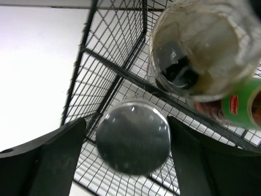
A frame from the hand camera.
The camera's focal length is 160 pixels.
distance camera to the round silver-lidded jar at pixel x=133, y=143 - 11.5 centimetres
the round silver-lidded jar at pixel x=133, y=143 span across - 5.4 centimetres
